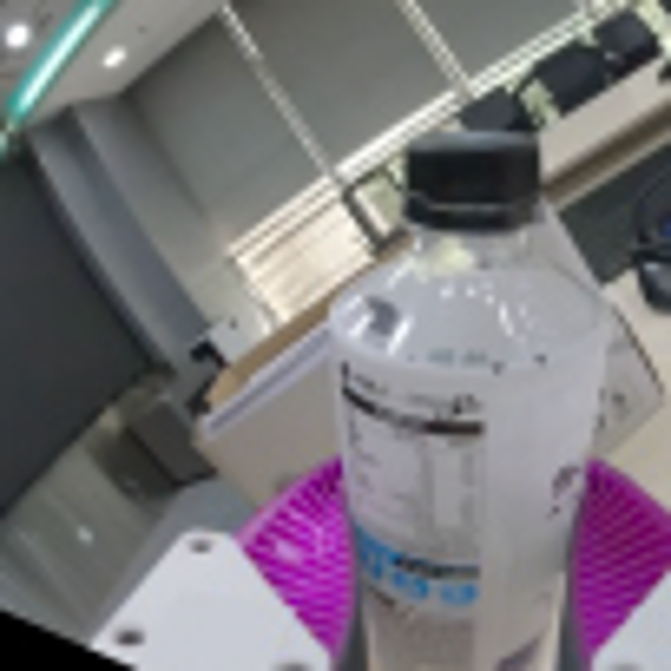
The distance from the camera to the point at <49, 29> is 3.11 metres.
Out of the point at <95, 463> and the point at <187, 194>, closest to the camera is the point at <95, 463>.
The range from the camera to the point at <108, 569> is 3.43 metres.
The distance from the camera to the point at <154, 305> comes out to 4.69 metres.
The point at <338, 161> has a depth from the camera of 5.02 metres.
The point at <522, 457> is at a depth of 0.09 metres.
A straight line from the point at <187, 194> to the point at <49, 29> would be 2.40 metres long.
